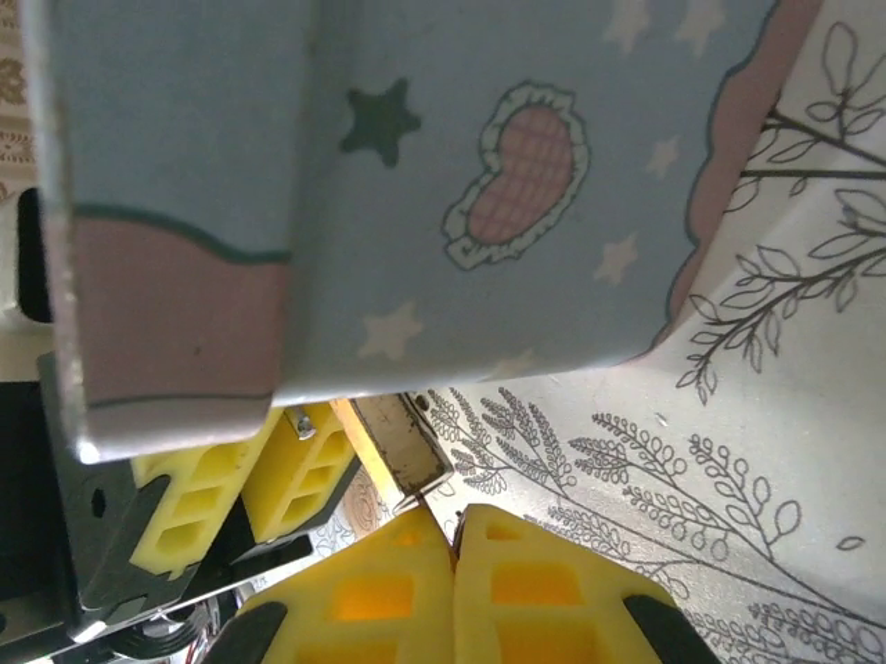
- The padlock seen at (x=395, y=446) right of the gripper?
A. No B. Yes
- A.
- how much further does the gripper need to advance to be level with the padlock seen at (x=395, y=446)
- 12mm.
